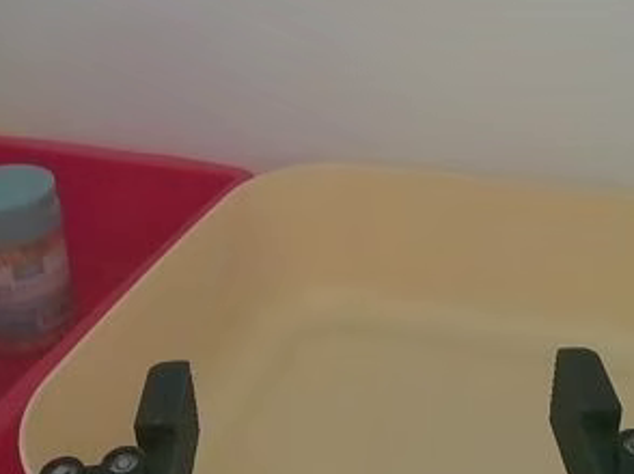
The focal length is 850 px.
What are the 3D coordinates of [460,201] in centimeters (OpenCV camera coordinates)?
(6.9, -1.7, 40.6)

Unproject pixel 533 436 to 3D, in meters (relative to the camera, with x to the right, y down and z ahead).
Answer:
(0.091, 0.084, 0.356)

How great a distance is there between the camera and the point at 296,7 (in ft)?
1.44

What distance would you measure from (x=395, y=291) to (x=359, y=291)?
0.75 inches

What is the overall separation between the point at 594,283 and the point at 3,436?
10.64 inches

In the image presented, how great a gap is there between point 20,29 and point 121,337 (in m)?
0.27

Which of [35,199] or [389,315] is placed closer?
[35,199]

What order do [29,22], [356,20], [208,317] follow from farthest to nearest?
[29,22] > [356,20] > [208,317]

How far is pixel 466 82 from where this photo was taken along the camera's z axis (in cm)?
42.5

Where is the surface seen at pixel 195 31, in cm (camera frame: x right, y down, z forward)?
(-6.6, -11.2, 46.1)

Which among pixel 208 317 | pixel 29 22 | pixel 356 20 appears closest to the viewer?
pixel 208 317

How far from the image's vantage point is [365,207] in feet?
1.38

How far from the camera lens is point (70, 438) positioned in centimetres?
27.8

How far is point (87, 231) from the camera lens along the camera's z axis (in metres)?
0.47

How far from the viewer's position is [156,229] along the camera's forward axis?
0.46 m

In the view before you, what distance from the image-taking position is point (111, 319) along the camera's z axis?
0.997 ft

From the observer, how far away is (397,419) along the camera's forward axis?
1.210ft

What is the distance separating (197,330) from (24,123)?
229 millimetres

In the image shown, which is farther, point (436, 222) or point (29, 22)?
point (29, 22)

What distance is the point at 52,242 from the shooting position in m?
0.39

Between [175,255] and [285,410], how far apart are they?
87 mm

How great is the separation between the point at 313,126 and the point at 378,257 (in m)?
0.09
